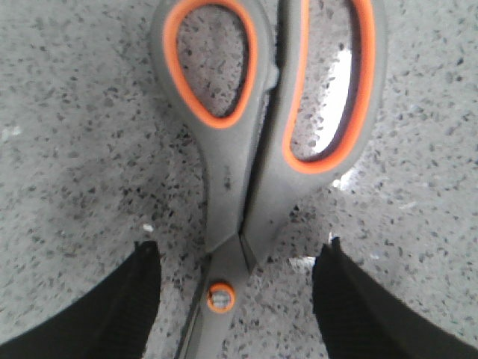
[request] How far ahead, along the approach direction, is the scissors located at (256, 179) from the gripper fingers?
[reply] About 0.9 in.
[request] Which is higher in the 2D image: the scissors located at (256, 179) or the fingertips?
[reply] The scissors located at (256, 179).
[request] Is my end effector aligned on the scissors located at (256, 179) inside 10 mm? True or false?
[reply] False.
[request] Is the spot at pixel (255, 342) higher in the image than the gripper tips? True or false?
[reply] False.
